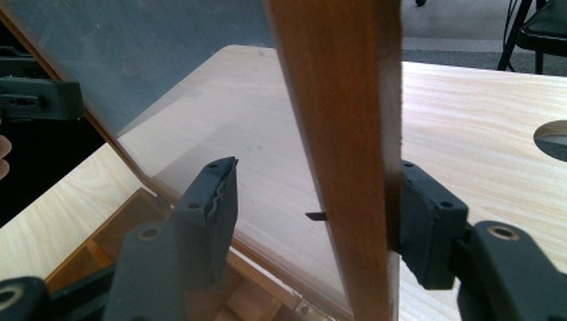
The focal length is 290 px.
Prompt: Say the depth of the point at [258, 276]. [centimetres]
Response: 19.1 cm

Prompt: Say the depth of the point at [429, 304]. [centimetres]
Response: 19.6 cm

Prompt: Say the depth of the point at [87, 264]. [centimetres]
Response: 26.1 cm

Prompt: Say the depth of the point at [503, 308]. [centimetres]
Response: 4.8 cm

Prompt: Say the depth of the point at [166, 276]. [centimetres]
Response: 5.2 cm

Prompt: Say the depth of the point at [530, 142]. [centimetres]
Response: 25.0 cm

